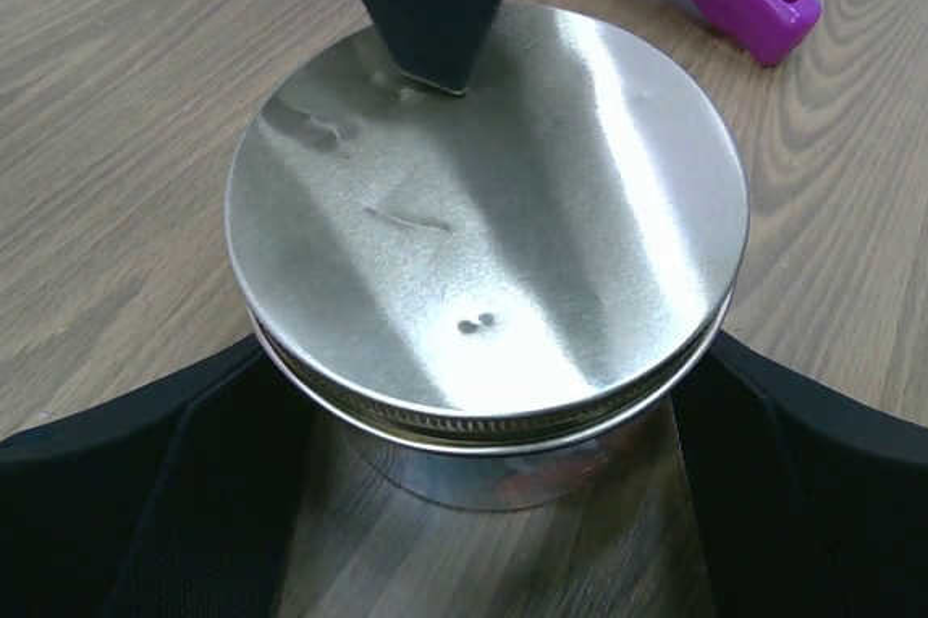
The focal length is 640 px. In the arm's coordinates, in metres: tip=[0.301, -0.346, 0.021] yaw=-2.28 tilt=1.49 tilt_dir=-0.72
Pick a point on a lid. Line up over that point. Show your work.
Lid: at (485, 230)
Going straight down, the gripper lands at: (494, 317)
Offset right in the image: about -0.003 m
Offset up in the image: about -0.017 m (measured in the arm's xy plane; from this camera angle, the point appears above the landing spot)
Image right, in the arm's axes = (cos(yaw), sin(yaw)) = (cos(-2.28), sin(-2.28)) = (-0.651, -0.759)
Image up, in the arm's axes = (-sin(yaw), cos(yaw)) = (0.759, -0.651)
Move = offset right * image right + offset up * image up = -0.003 * (-0.651, -0.759) + (-0.017) * (0.759, -0.651) = (-0.011, 0.013) m
Goal = tip + move = (0.301, -0.346) + (-0.011, 0.013) = (0.290, -0.333) m
Distance to move = sqrt((-0.011)^2 + 0.013^2) = 0.017 m
Lined up before the move (within 0.02 m)? 0.017 < 0.02, so yes
